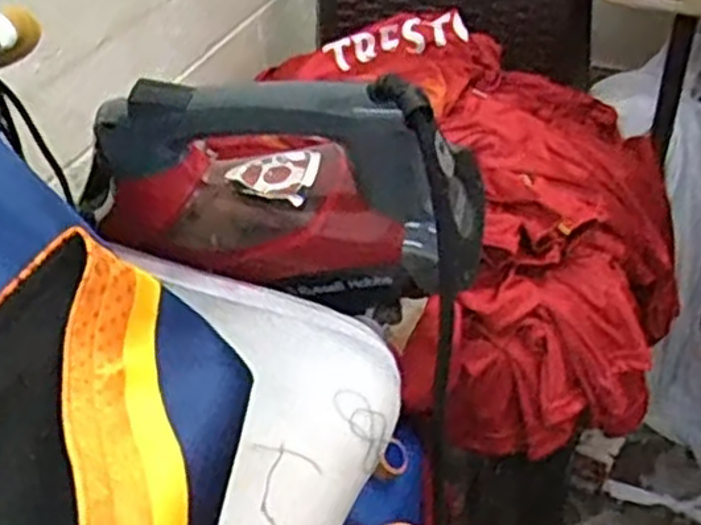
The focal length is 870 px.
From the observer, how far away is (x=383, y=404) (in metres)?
0.468

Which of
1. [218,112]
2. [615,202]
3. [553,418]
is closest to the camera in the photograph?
[218,112]

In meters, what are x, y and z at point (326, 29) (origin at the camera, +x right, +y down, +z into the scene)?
(-0.033, -0.321, 1.200)

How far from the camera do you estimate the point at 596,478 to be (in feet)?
4.051

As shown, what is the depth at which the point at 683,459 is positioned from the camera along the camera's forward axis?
4.165ft

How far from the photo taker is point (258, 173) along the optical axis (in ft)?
1.793

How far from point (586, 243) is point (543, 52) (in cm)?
36.2

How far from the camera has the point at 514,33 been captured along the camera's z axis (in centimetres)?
116.4

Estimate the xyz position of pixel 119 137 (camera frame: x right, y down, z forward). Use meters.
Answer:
(-0.139, -0.075, 0.520)

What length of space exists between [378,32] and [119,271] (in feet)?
2.850

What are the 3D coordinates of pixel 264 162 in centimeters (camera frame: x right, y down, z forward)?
(-5.4, -6.3, 55.2)

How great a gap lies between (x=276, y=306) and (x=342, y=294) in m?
0.046

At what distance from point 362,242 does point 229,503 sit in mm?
185

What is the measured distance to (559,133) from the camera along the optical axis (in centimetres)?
101.5

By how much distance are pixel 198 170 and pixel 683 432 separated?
97.9 cm

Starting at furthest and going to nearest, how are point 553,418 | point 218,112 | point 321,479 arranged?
point 553,418 → point 218,112 → point 321,479

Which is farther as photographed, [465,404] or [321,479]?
[465,404]

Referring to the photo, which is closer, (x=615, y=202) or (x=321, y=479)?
(x=321, y=479)

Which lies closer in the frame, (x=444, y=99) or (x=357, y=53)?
(x=444, y=99)

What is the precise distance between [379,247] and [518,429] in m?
0.425

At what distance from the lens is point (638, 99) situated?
1.095 metres

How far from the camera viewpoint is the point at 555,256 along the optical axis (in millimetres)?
893

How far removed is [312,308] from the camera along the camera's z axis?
505 mm
